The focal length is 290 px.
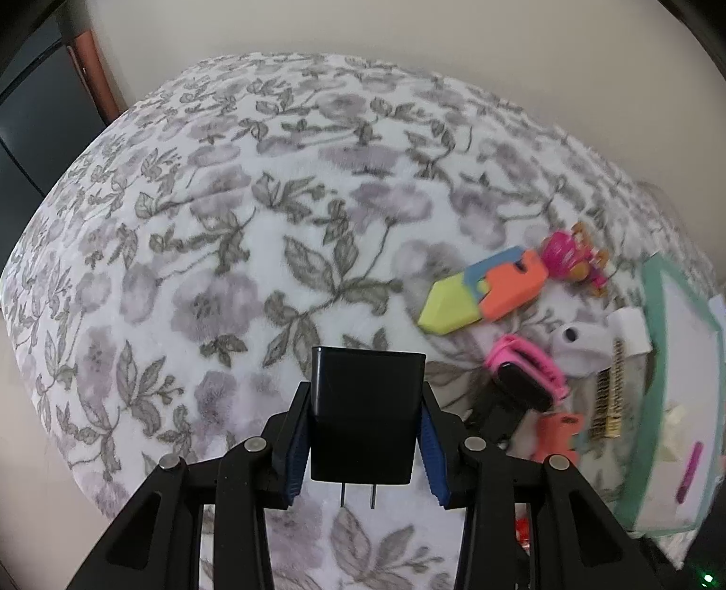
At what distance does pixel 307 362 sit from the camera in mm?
179

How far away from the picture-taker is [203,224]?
225mm

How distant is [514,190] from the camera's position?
252 millimetres

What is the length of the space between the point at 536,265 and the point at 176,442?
291 millimetres

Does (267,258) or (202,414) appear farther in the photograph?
(267,258)

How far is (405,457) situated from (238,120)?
39.3cm

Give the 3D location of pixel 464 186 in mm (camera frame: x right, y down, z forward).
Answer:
(95, -102, 248)

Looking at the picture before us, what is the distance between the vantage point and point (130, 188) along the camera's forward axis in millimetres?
256

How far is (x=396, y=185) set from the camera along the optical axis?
244mm

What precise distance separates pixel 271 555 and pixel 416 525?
0.313 ft

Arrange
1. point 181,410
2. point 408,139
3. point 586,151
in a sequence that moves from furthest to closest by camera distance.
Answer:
point 586,151, point 408,139, point 181,410

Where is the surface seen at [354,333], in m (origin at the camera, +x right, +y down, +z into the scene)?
(-0.005, 0.025, 0.189)

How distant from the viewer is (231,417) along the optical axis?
16.1 cm

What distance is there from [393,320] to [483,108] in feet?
1.137

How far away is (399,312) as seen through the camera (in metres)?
0.196

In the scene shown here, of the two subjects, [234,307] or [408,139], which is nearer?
[234,307]

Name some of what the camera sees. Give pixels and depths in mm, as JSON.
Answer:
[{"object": "floral blanket", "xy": [211, 255], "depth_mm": 212}, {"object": "black plug adapter", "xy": [365, 411], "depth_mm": 96}]

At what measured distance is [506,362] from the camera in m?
0.147
